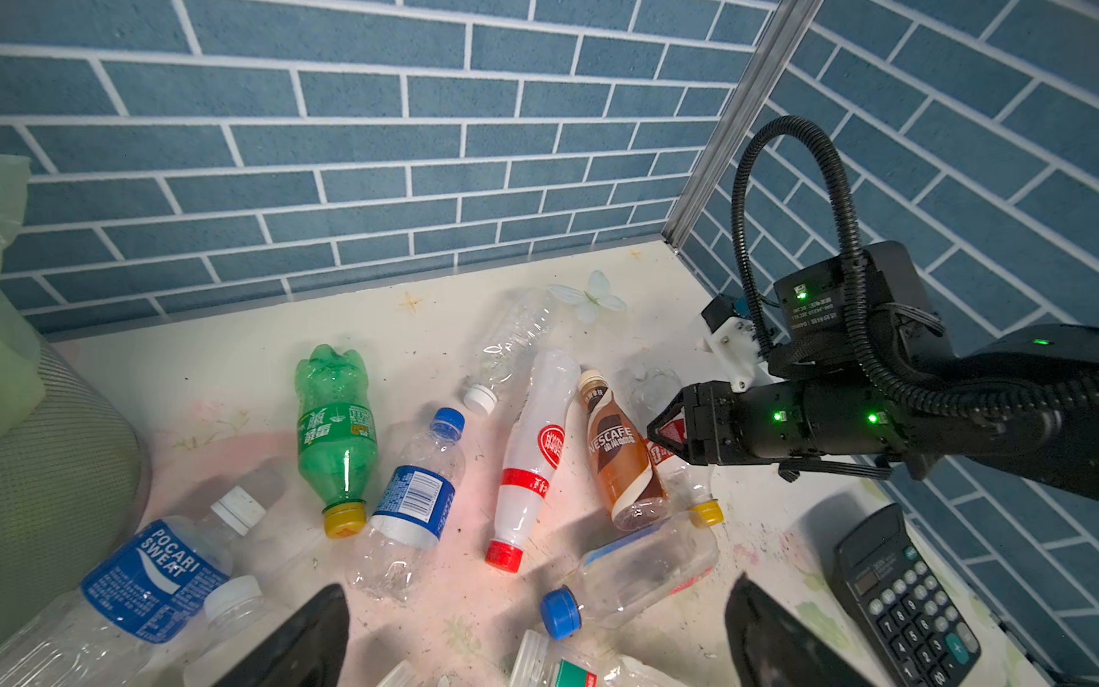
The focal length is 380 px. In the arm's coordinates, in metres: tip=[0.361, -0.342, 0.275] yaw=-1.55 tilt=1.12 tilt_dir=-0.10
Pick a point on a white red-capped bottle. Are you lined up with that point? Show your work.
White red-capped bottle: pixel (532, 456)
Going straight down, the gripper lands at: (450, 659)
Error right in the image ≈ 0.053 m
Error up in the image ≈ 0.142 m
Image right, in the arm's axes = (cos(yaw), sin(yaw)) = (cos(-1.55), sin(-1.55)) = (0.021, -1.000)
Image up, in the arm's axes = (-sin(yaw), cos(yaw)) = (1.000, 0.021)
Move = error right × image right + error up × image up = 0.053 × (0.021, -1.000) + 0.142 × (1.000, 0.021) = (0.143, -0.050) m
Goal = tip + move = (0.361, -0.342) + (0.143, -0.050) = (0.504, -0.392) m
Distance to move = √(0.143² + (-0.050)²) = 0.151 m
Lined up (within 0.02 m)? 0.151 ≥ 0.02, so no
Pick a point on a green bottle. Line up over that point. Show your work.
Green bottle: pixel (337, 435)
Going straight down, the gripper lands at: (450, 659)
Error right in the image ≈ -0.113 m
Error up in the image ≈ 0.140 m
Image right, in the arm's axes = (cos(yaw), sin(yaw)) = (cos(-1.55), sin(-1.55)) = (0.021, -1.000)
Image up, in the arm's axes = (-sin(yaw), cos(yaw)) = (1.000, 0.021)
Move = error right × image right + error up × image up = -0.113 × (0.021, -1.000) + 0.140 × (1.000, 0.021) = (0.138, 0.116) m
Goal = tip + move = (0.361, -0.342) + (0.138, 0.116) = (0.499, -0.226) m
Distance to move = √(0.138² + 0.116²) = 0.180 m
Lined up before moving (within 0.02 m)? 0.180 ≥ 0.02, so no
